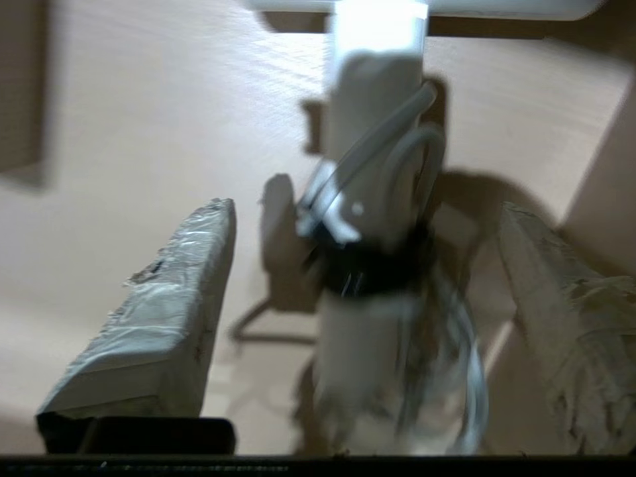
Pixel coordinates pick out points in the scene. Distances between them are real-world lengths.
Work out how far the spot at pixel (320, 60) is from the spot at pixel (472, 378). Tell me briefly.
Somewhere around 0.178 meters.
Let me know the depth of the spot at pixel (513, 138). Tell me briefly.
0.192 meters, roughly.
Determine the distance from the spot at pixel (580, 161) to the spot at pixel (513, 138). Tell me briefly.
Estimated: 0.032 meters.
